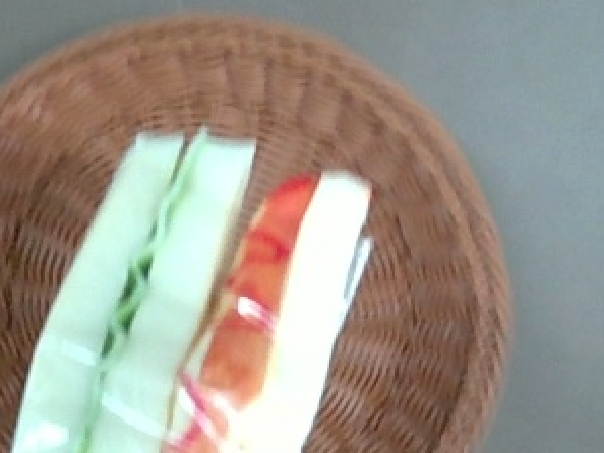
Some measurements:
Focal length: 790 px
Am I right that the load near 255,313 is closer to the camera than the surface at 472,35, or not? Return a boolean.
True
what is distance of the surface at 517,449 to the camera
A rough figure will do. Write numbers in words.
Forty-five centimetres
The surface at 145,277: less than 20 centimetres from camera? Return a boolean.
True
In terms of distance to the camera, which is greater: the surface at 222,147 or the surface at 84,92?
The surface at 84,92
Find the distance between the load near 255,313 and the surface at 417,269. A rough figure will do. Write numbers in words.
Thirty centimetres
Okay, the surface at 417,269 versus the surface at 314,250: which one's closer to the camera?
The surface at 314,250
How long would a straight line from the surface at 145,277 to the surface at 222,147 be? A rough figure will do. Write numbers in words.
Three centimetres
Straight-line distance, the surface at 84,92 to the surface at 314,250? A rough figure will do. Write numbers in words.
Twenty-seven centimetres
